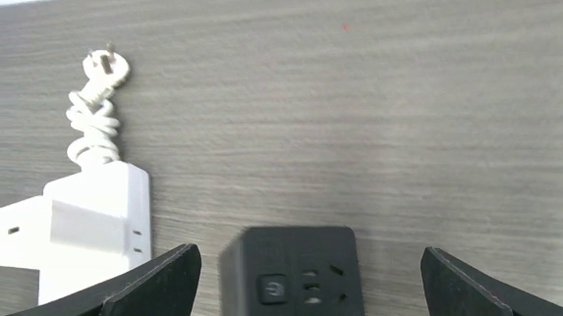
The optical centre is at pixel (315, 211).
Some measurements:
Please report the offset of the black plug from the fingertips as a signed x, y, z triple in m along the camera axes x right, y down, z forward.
(-0.008, 0.018, 0.022)
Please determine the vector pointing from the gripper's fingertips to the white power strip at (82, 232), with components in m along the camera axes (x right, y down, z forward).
(-0.137, -0.006, 0.079)
